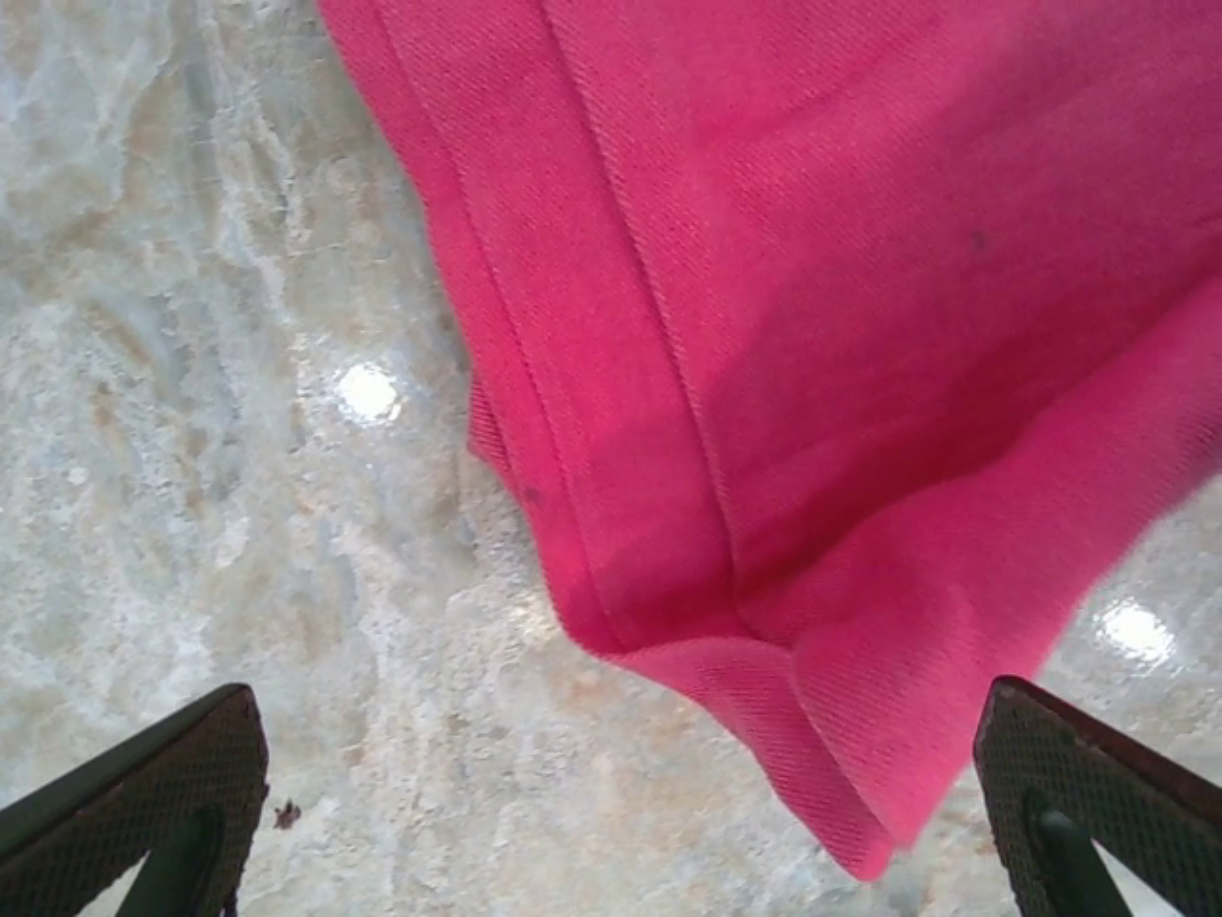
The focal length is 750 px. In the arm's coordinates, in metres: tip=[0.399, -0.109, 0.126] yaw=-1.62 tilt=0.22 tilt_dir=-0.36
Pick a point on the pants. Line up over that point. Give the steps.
Pants: pixel (841, 383)
Going straight down, the gripper lands at: (593, 487)
Error right in the picture ≈ 0.068 m
Error up in the picture ≈ 0.024 m
Picture right, in the arm's axes = (cos(yaw), sin(yaw)) = (cos(-1.62), sin(-1.62)) = (-0.049, -0.999)
Picture up, in the arm's axes = (-sin(yaw), cos(yaw)) = (0.999, -0.049)
Move = error right × picture right + error up × picture up = 0.068 × (-0.049, -0.999) + 0.024 × (0.999, -0.049) = (0.021, -0.069) m
New position = tip + move = (0.399, -0.109) + (0.021, -0.069) = (0.420, -0.178) m
Distance to move = √(0.021² + (-0.069)²) = 0.072 m
Already lined up (within 0.02 m)? 0.072 ≥ 0.02, so no
